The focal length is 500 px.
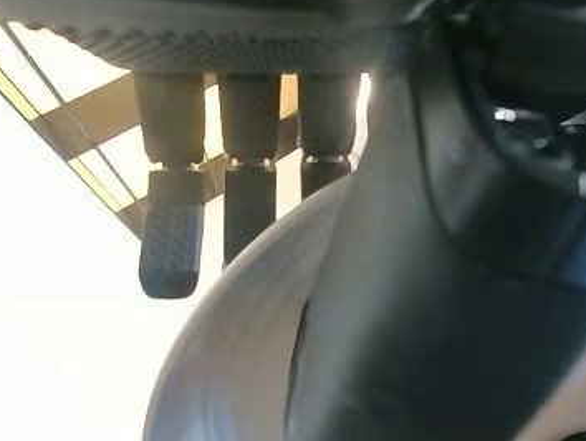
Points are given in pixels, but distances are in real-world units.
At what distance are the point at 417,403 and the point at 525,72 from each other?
0.161 feet

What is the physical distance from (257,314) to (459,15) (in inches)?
3.10

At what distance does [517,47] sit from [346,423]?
0.065 meters

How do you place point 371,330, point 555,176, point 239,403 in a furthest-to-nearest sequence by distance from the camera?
point 239,403 → point 371,330 → point 555,176

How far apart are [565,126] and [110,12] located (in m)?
0.055

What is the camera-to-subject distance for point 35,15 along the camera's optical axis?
2.43 inches

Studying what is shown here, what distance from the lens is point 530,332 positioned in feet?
0.204

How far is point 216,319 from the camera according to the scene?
108mm

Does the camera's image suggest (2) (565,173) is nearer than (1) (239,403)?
Yes

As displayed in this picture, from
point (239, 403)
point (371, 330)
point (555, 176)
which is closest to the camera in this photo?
point (555, 176)

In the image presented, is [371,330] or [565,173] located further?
[371,330]

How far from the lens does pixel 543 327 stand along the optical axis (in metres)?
0.062

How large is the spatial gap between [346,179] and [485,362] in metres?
0.038

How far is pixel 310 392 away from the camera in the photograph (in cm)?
9.3

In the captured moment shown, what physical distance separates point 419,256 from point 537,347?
2.0 centimetres

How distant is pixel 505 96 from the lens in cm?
5.7

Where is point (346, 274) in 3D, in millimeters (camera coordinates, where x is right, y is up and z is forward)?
(8, -8, 76)

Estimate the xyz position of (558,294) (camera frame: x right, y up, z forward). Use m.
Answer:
(0.031, -0.009, 0.058)

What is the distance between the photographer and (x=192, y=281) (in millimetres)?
129

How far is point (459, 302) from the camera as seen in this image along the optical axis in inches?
2.44

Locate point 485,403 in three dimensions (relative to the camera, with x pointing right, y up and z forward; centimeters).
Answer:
(2.8, -2.6, 7.2)

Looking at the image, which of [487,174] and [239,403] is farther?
[239,403]

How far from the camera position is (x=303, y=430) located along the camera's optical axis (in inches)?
3.95
